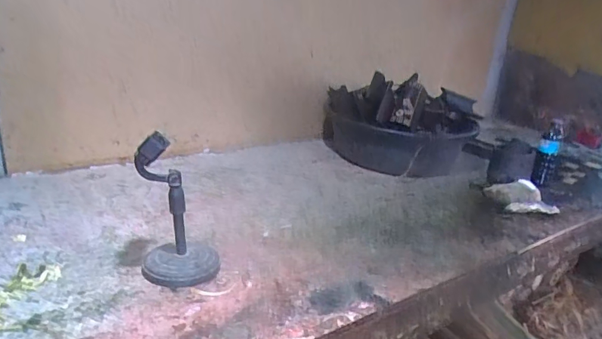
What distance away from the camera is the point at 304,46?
4.297 feet

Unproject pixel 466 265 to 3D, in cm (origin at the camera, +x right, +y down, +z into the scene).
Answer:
(29.1, 16.8, 77.8)

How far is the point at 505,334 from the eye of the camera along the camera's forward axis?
1.174 m

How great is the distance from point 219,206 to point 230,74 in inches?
14.32

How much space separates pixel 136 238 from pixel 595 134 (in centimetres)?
191.7

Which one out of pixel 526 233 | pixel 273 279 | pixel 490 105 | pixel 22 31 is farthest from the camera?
pixel 490 105

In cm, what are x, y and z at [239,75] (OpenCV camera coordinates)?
(-15.1, -23.1, 111.3)

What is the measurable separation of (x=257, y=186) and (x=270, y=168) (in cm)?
14.9

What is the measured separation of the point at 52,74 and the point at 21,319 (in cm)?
52.7

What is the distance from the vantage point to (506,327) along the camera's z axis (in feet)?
3.913

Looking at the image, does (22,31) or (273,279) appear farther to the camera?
(22,31)

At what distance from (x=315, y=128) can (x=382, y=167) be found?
0.940 feet

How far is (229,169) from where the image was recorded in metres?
1.108

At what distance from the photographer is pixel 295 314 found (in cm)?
60.0

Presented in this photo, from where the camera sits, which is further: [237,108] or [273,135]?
[273,135]

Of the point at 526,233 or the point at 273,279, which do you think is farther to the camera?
the point at 526,233

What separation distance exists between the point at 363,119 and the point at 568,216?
545mm

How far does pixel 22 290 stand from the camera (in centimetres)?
58.6

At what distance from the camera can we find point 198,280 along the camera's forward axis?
0.634 m

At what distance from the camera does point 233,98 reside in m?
1.169

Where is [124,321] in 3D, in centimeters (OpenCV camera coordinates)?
(-21.4, 18.5, 55.2)

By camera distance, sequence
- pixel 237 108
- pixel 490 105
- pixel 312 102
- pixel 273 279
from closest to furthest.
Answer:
pixel 273 279 → pixel 237 108 → pixel 312 102 → pixel 490 105

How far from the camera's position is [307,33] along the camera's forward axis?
1230 mm
